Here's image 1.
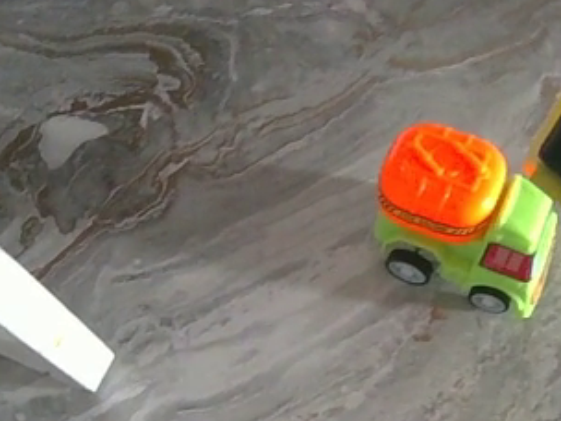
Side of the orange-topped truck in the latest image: right.
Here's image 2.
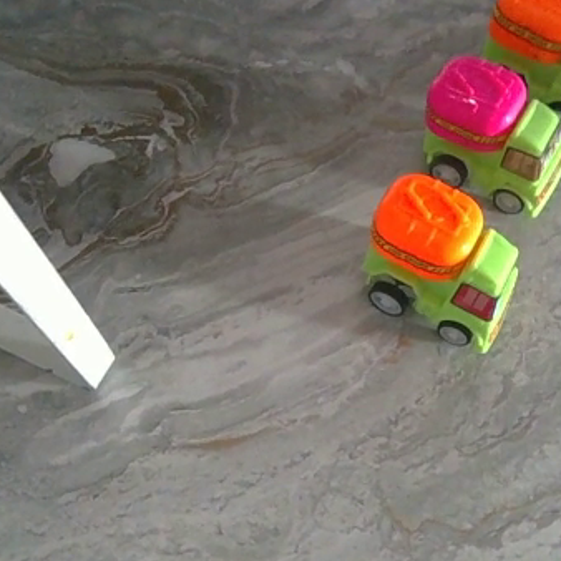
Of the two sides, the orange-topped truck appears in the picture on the right.
